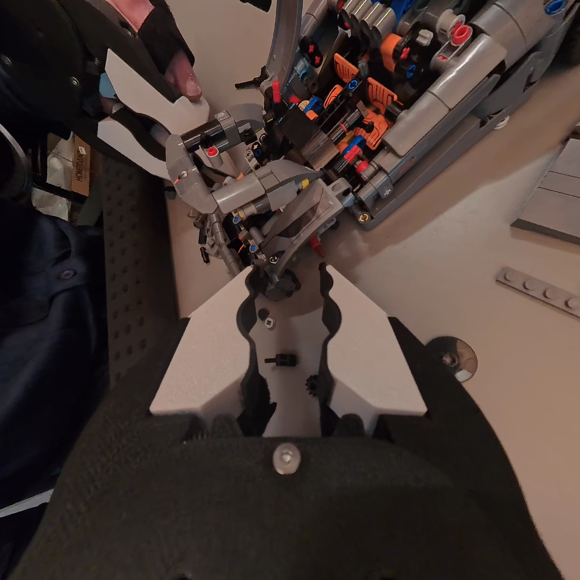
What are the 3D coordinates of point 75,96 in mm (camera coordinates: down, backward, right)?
(-133, -168, -148)

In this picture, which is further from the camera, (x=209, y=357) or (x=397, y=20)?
(x=397, y=20)

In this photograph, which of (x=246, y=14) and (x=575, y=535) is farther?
(x=246, y=14)

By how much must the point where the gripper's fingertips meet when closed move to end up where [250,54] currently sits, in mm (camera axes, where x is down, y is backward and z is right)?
(-216, -85, -39)

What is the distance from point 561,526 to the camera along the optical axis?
0.338 feet

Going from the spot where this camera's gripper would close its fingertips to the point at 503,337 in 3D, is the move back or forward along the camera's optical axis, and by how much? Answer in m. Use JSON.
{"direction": "back", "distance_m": 0.032}

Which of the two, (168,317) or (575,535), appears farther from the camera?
(168,317)

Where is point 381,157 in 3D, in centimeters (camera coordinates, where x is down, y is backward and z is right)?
(-6.6, -12.1, 4.6)

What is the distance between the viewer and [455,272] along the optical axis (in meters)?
0.134

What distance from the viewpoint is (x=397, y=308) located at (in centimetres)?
14.6

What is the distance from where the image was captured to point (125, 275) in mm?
259

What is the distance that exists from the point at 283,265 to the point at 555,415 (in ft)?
0.475

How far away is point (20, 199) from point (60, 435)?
289 millimetres

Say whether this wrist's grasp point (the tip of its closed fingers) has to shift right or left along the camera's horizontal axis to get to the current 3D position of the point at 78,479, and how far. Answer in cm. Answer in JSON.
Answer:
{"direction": "left", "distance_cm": 4.3}

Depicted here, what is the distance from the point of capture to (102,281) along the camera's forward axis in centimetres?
28.9

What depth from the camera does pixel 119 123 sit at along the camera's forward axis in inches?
7.05

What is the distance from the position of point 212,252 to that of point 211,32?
26.0cm

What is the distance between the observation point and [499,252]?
12.6cm

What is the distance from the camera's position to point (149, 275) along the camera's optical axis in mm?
242

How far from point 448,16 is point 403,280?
4.54 inches

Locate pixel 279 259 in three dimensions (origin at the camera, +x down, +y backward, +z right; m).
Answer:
(-0.017, -0.142, -0.006)

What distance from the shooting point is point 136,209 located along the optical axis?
0.266m

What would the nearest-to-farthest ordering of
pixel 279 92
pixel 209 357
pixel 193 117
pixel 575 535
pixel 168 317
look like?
pixel 209 357, pixel 575 535, pixel 279 92, pixel 193 117, pixel 168 317

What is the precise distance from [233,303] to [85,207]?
27.56 inches

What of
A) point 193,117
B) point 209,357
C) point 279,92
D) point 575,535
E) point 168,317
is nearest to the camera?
point 209,357

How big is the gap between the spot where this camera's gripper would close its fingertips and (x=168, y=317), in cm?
14.6

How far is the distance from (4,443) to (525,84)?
0.410 meters
